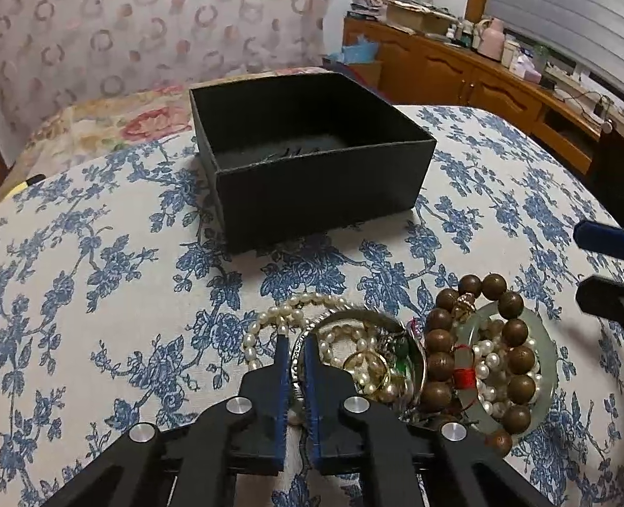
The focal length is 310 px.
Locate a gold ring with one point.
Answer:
(366, 370)

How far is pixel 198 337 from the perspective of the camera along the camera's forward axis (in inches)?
5.40

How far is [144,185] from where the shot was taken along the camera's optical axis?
21.0 cm

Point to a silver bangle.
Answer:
(351,319)

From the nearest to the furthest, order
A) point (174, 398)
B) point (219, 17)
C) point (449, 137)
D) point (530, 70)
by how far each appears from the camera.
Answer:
point (174, 398) → point (449, 137) → point (530, 70) → point (219, 17)

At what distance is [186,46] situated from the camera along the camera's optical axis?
149.7 cm

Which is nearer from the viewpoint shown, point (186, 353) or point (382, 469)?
point (382, 469)

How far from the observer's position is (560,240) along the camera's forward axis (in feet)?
0.69

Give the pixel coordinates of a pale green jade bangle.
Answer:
[549,352]

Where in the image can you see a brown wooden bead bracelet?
(442, 342)

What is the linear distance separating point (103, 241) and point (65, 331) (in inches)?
2.64

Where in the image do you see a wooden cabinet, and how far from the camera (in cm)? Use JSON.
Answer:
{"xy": [475, 67], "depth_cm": 112.4}

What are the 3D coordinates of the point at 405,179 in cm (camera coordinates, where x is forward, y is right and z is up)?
(17.9, 5.6, 4.5)

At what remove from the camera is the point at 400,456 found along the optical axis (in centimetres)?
5.7

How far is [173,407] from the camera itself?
0.372 feet

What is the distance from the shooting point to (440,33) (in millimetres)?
1341

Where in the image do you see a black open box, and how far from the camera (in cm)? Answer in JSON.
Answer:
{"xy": [323, 173], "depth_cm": 15.2}

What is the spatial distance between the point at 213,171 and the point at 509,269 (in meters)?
0.19

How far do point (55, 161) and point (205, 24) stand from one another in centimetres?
135.5

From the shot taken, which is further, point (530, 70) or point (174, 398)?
point (530, 70)

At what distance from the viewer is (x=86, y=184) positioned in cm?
21.1

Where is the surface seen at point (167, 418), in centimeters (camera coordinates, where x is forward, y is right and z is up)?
(10.9, -6.1, -7.0)

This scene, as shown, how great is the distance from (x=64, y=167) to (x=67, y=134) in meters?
0.26
